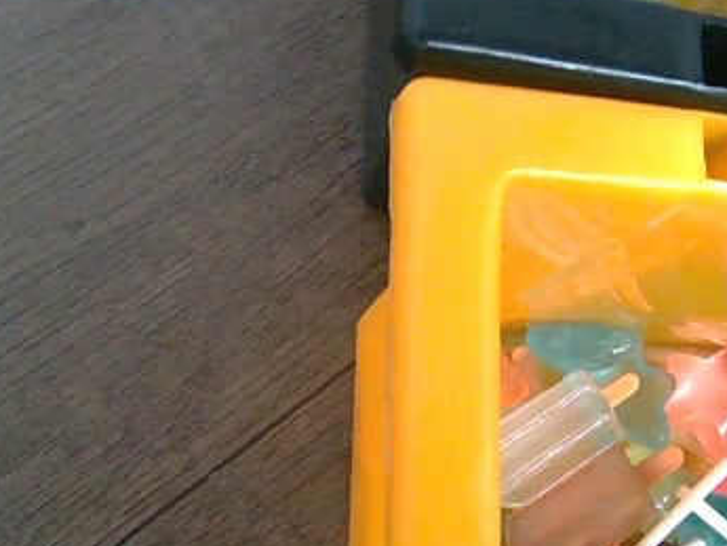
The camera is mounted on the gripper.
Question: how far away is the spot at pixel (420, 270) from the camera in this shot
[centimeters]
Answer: Approximately 7.5 centimeters.

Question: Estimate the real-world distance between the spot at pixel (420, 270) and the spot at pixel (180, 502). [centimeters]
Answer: Approximately 8.4 centimeters.

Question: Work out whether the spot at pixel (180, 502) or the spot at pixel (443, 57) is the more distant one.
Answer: The spot at pixel (180, 502).

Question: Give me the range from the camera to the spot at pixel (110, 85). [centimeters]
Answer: Approximately 15.5 centimeters.

